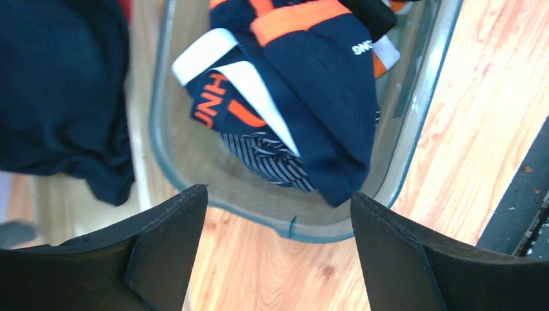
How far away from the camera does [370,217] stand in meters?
0.12

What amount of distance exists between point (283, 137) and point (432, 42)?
129 mm

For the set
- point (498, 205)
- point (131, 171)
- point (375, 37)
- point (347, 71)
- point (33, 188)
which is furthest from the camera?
point (33, 188)

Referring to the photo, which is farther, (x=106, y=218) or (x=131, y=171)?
(x=106, y=218)

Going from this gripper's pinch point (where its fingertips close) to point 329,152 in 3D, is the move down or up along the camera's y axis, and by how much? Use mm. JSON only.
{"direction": "up", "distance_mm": 23}

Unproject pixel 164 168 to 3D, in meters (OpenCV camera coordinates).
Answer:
(-0.118, 0.011, 0.287)

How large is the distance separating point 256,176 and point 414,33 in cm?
21.8

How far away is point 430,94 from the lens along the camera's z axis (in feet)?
0.65

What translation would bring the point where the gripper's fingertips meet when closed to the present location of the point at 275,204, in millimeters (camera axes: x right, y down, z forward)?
(-3, 27, 127)

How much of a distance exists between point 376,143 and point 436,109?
0.08 metres

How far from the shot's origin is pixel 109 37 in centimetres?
27.2

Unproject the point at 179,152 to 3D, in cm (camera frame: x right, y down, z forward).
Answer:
(-10.7, -0.6, 29.9)

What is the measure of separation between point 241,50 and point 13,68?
28.1 cm

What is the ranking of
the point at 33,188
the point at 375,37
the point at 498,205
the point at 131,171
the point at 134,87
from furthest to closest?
the point at 33,188 > the point at 131,171 > the point at 134,87 > the point at 498,205 > the point at 375,37

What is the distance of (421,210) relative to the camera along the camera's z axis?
0.28 m

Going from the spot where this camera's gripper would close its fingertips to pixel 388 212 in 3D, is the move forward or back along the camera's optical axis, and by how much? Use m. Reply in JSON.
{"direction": "back", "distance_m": 0.041}

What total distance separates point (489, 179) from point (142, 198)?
37.6 centimetres

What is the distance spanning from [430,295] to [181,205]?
0.09 m

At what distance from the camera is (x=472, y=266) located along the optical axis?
2.15 inches

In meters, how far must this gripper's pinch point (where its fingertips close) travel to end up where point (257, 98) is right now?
0.10

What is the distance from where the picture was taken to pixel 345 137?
0.677ft

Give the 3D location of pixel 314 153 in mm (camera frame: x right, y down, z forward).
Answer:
(30, -4, 238)

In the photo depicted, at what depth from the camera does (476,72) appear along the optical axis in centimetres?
25.4

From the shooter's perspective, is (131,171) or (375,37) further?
(131,171)

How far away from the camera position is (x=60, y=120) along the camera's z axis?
30.1cm

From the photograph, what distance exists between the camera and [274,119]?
228 millimetres

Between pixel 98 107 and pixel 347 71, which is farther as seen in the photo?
pixel 98 107
